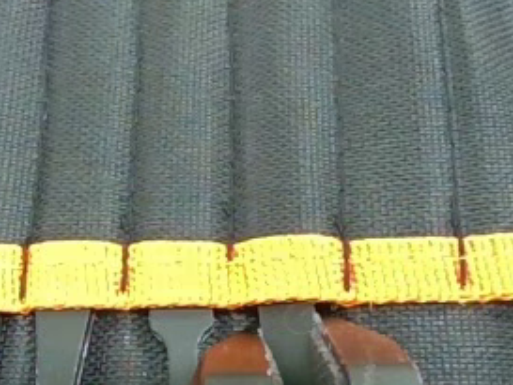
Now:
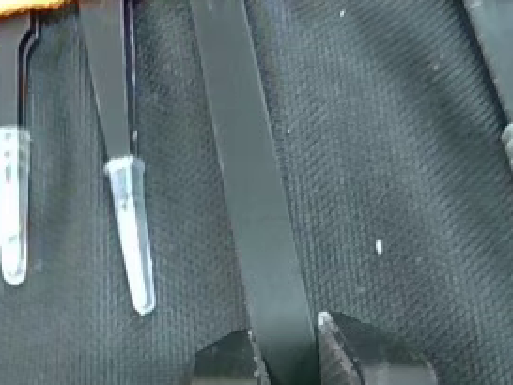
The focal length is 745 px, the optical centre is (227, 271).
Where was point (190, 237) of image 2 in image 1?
out of view
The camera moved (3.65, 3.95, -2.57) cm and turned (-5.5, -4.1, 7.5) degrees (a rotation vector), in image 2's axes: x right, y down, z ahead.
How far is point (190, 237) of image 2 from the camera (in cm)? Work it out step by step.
Match in image 1: out of view, so can't triangulate
Estimated depth ≈ 11.5 cm
